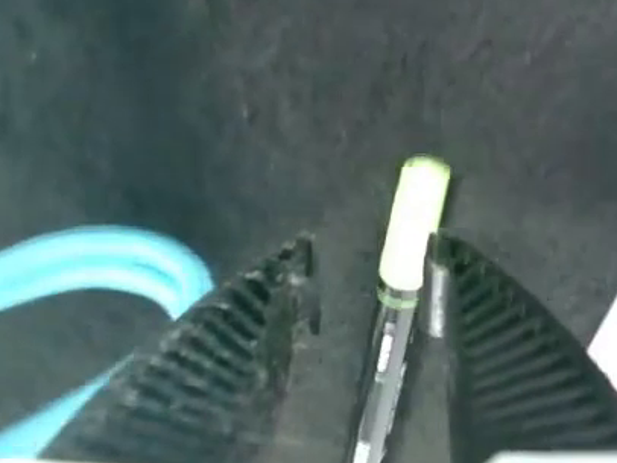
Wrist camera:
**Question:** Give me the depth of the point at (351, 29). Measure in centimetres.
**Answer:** 12.4 cm.

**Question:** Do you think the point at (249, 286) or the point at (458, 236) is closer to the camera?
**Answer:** The point at (249, 286).

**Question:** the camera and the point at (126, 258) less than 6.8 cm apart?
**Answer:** No.

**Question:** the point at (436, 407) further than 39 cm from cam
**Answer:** No.

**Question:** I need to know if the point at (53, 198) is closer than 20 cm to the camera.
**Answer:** Yes.

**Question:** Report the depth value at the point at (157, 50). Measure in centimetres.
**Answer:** 13.2 cm.

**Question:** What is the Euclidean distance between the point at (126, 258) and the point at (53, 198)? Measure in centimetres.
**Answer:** 2.5 cm.

